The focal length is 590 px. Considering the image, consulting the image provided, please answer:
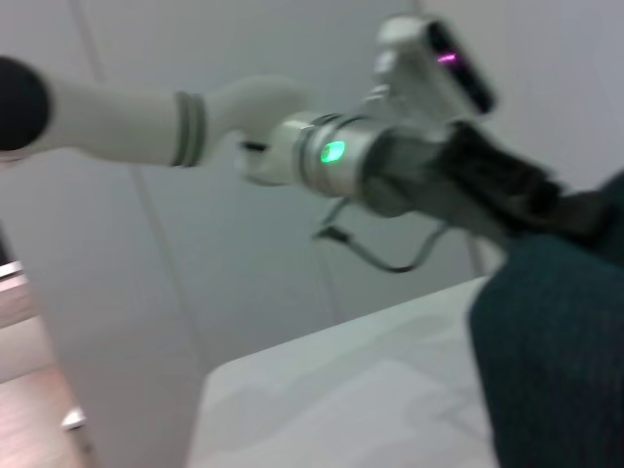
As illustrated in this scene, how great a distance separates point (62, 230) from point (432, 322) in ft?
3.24

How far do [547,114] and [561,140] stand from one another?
0.04m

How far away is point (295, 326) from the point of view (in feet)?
4.63

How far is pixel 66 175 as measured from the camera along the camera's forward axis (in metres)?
1.30

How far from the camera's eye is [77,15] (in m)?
1.20

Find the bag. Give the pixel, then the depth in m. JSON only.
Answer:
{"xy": [556, 362], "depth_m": 0.200}

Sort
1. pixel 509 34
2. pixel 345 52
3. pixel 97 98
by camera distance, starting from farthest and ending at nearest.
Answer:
pixel 345 52, pixel 509 34, pixel 97 98

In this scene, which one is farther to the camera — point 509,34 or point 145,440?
point 145,440

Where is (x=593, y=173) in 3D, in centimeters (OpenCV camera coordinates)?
(34.1, -7.8, 73.9)

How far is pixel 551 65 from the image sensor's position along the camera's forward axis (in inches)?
29.76

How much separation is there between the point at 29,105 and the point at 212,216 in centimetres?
93.1

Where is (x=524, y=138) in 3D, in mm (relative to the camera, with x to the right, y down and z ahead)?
(304, -143, 878)

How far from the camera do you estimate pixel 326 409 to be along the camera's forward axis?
1.755 feet

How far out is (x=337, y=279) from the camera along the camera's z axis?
1361 millimetres

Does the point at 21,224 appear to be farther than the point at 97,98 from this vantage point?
Yes

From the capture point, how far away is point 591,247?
250mm

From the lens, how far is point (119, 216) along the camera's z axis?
132.9cm

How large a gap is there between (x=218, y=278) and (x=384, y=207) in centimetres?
101.8
